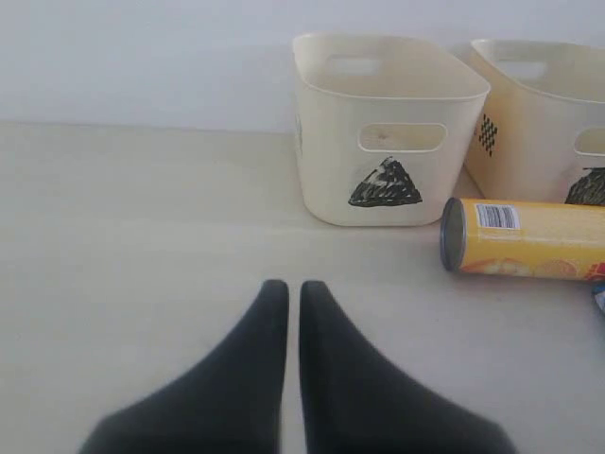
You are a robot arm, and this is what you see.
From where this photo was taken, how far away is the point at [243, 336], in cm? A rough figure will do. It's 9 centimeters away.
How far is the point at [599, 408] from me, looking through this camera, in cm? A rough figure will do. 32 centimeters from the camera.
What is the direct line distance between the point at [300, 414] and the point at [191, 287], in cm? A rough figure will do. They're about 15 centimeters apart.
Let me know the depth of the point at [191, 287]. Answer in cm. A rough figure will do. 40 centimeters, roughly.
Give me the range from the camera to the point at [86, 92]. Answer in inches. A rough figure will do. 26 inches from the camera.
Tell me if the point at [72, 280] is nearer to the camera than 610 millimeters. Yes.
